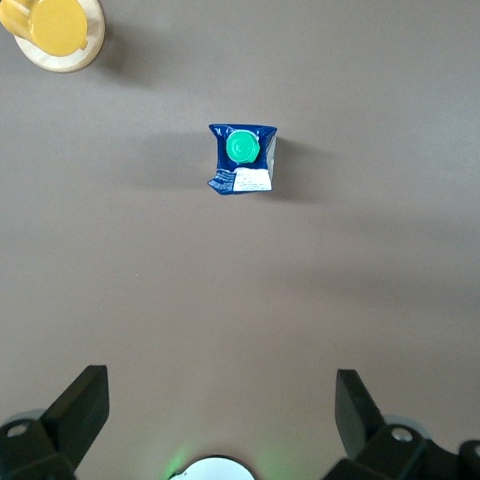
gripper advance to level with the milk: 9 inches
